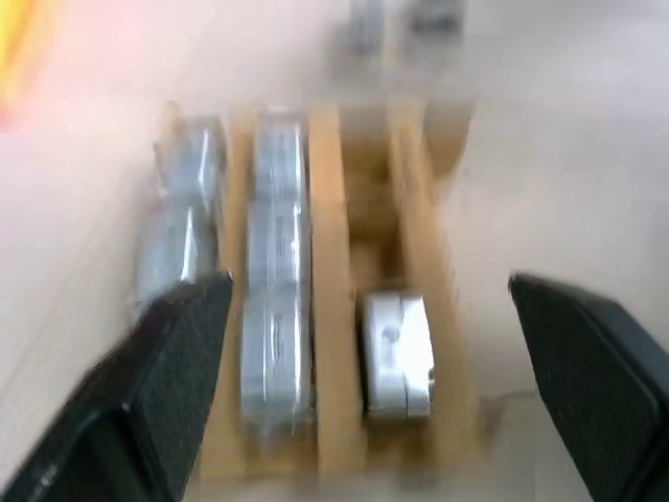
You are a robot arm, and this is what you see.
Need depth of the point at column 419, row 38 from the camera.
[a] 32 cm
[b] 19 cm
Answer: a
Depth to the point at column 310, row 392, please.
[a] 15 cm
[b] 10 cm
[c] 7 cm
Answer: a
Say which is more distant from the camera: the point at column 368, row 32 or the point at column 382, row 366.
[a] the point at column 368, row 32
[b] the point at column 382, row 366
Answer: a
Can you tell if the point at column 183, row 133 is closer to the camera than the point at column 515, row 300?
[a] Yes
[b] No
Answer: b
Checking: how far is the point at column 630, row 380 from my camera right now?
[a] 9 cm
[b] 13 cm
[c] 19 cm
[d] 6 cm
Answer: d
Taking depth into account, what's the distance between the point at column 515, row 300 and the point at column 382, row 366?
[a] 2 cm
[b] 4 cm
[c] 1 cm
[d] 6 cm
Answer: d
